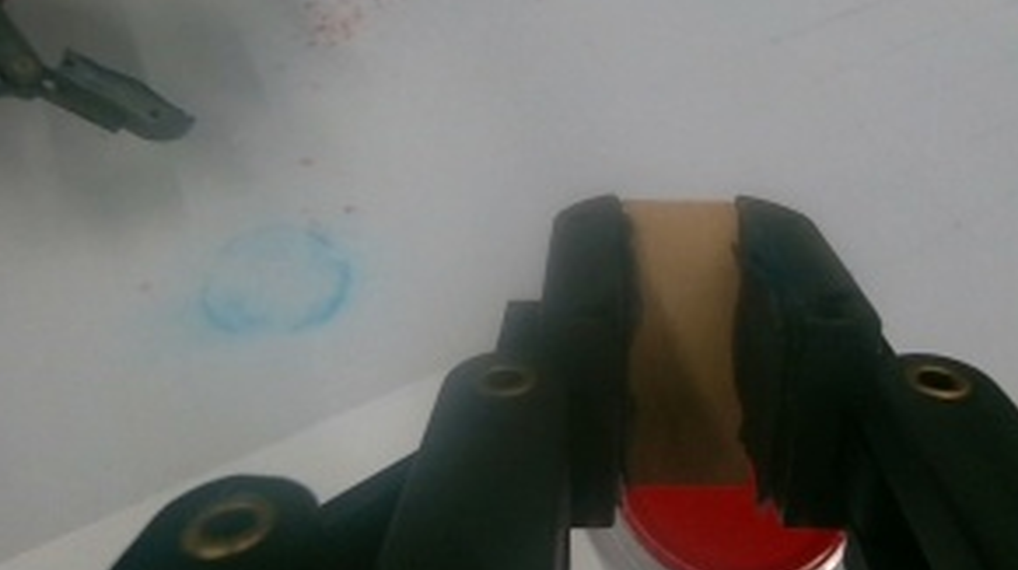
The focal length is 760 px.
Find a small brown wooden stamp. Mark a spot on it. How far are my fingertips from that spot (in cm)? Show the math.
Where the fingertips would meet: at (674, 285), depth ≈ 11.2 cm
Small brown wooden stamp: at (680, 337), depth ≈ 9.7 cm
Ahead = object depth − fingertip depth = 9.7 − 11.2 = -1.5 cm
Right of the fingertips ≈ 0.0 cm
Down from the fingertips ≈ 0.6 cm
Straight-line distance = √(ahead² + right² + down²) = √((-1.5)² + 0.0² + 0.6²) = 1.6 cm
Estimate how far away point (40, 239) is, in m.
0.261
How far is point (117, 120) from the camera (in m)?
0.247
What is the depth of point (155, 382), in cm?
23.6
